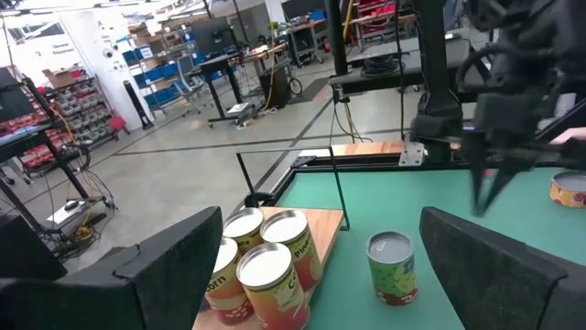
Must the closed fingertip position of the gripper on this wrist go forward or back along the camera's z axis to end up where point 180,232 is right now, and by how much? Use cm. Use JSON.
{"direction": "back", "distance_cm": 2.8}

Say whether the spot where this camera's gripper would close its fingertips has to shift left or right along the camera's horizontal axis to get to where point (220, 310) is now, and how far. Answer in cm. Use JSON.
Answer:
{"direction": "left", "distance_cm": 10.9}

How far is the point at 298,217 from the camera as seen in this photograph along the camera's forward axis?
1.355 feet

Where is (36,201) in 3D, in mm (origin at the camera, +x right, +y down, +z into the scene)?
(-3192, 409, 3606)

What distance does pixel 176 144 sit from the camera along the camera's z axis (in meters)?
4.590

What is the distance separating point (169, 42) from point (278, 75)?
2307 mm

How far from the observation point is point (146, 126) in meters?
5.991

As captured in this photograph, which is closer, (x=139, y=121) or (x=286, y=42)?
(x=286, y=42)

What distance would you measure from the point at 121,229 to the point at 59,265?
550 mm

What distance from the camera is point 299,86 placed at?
5219 millimetres

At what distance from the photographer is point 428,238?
0.332ft

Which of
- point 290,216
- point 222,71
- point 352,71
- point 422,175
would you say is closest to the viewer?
point 290,216

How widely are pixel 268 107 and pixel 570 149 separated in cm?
473.8

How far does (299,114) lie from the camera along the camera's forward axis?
4273 millimetres

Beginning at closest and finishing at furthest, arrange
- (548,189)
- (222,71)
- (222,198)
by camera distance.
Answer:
(548,189), (222,198), (222,71)

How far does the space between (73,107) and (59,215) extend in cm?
309.1

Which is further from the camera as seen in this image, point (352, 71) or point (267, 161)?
point (267, 161)

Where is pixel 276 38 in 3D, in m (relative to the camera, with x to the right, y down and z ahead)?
(-0.332, -2.297, 5.267)

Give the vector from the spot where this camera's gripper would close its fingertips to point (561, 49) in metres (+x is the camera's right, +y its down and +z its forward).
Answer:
(0.222, -0.123, 0.146)

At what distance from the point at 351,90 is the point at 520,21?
0.839 metres

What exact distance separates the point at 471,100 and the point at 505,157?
730mm

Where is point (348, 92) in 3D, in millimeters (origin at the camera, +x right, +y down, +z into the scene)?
(202, -289, 1131)

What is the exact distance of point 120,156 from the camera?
15.842 ft

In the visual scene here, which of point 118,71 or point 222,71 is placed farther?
point 118,71

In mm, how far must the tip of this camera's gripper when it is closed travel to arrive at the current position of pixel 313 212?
483

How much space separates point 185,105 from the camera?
19.363ft

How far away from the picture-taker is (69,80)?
5045mm
